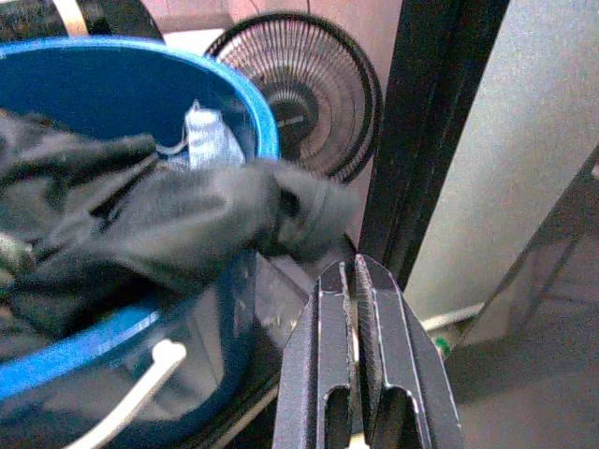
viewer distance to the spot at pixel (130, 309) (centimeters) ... 15.5
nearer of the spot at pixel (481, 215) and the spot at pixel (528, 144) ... spot at pixel (528, 144)
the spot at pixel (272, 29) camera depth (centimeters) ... 64.0
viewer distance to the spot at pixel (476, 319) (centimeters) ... 61.8
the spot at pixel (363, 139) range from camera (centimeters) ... 71.3
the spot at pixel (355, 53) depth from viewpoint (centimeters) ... 63.9
